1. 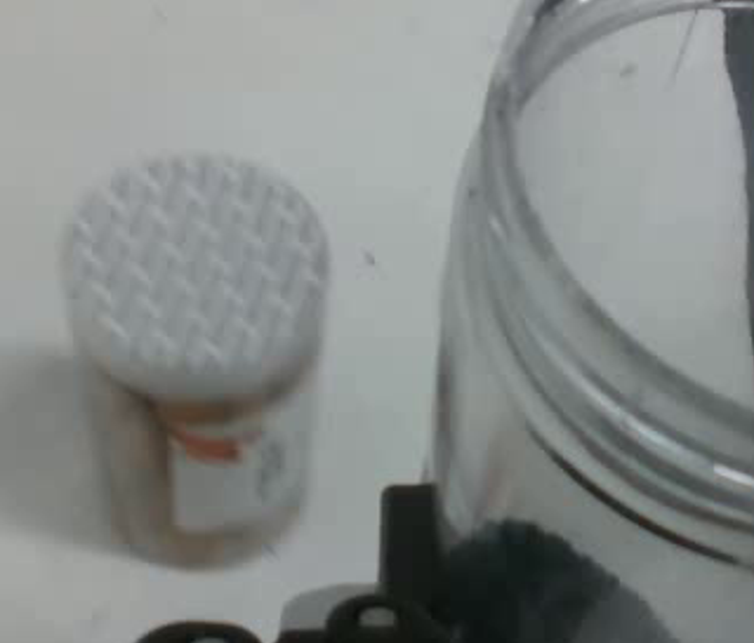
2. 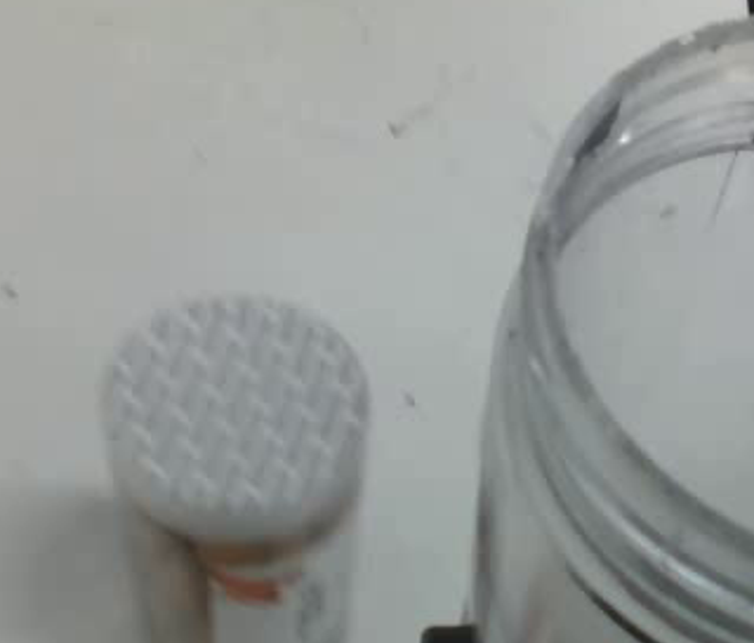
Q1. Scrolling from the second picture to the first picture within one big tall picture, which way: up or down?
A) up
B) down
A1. B

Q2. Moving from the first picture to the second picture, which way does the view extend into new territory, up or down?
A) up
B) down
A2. A

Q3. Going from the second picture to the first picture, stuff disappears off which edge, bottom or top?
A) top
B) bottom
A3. A

